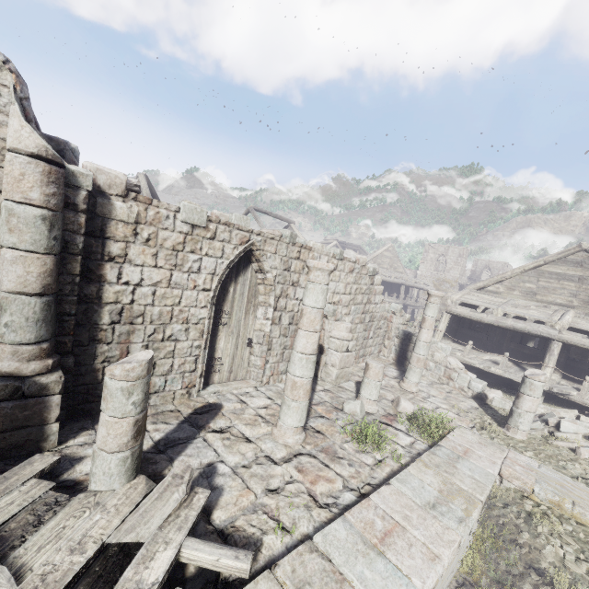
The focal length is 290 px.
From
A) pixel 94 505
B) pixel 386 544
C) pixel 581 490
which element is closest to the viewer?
pixel 94 505

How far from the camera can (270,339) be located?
8969 mm

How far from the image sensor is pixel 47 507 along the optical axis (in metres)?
3.60

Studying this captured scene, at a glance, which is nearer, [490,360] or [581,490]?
[581,490]

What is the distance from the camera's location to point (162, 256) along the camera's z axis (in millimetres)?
6270

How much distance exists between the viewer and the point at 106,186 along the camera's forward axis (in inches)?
209

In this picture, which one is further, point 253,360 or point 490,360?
point 490,360

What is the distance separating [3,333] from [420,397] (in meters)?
11.8

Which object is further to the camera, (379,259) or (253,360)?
(379,259)

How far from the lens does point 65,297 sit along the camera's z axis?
5.04m

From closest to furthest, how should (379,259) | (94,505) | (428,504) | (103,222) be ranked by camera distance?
(94,505) < (428,504) < (103,222) < (379,259)

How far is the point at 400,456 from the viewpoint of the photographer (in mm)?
6496

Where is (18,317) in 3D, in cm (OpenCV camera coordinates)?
(-414, 35, 442)

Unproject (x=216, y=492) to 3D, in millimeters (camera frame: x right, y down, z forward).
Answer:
(-1257, 3207, 4762)

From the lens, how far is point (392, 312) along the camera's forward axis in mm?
14555

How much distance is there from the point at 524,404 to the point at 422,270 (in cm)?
4096

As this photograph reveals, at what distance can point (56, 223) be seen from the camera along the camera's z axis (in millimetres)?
4562

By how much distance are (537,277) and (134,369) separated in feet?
59.5

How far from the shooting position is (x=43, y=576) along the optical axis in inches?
110

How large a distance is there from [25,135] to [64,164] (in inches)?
22.8

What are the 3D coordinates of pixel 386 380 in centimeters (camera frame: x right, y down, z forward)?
(382, 356, 1217)

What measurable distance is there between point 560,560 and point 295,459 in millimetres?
4766

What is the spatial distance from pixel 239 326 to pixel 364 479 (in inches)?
190
